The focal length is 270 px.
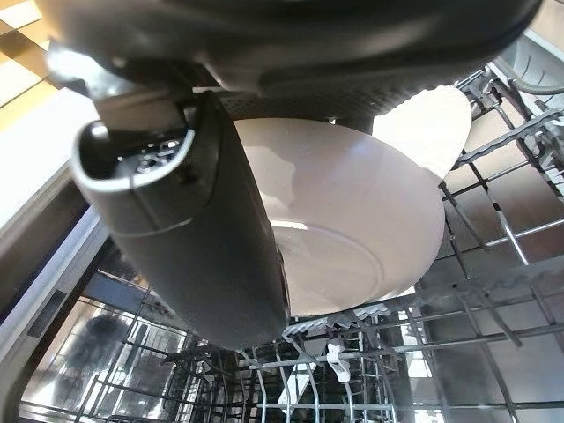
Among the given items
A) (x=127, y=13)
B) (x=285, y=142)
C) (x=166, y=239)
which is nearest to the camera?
(x=127, y=13)

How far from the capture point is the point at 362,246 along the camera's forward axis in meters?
0.125

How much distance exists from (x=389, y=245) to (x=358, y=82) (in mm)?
88

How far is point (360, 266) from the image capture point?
138mm

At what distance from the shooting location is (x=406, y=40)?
4.7 centimetres

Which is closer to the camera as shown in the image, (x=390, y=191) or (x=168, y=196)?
(x=168, y=196)

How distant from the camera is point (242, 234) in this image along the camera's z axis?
2.69 inches

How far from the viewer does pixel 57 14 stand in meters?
0.038

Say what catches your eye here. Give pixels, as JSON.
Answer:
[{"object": "white plate", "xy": [353, 220]}]

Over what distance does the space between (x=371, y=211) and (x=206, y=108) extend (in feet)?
0.274

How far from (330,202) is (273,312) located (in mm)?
49

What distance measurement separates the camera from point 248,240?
71mm

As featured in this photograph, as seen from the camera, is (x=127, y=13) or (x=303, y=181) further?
(x=303, y=181)

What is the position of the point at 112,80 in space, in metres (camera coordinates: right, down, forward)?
(-0.029, -0.024, 0.046)

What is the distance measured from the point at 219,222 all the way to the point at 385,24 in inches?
1.92

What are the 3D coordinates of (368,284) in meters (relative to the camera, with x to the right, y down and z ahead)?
(0.049, 0.036, 0.151)

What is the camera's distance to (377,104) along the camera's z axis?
75 millimetres

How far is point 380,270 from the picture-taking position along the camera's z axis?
0.458 feet
